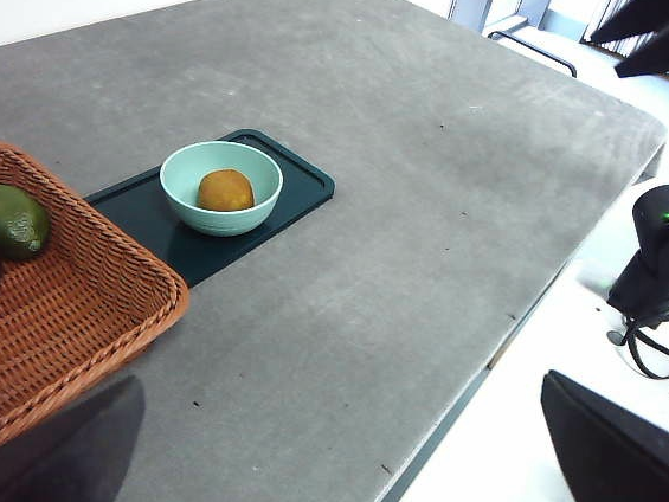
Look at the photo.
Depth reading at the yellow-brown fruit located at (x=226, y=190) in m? The depth is 0.546 m.
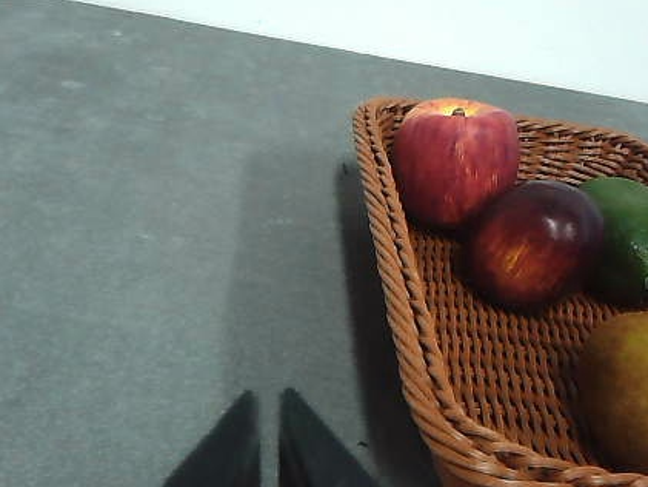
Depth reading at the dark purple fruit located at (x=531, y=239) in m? The depth is 0.330 m.
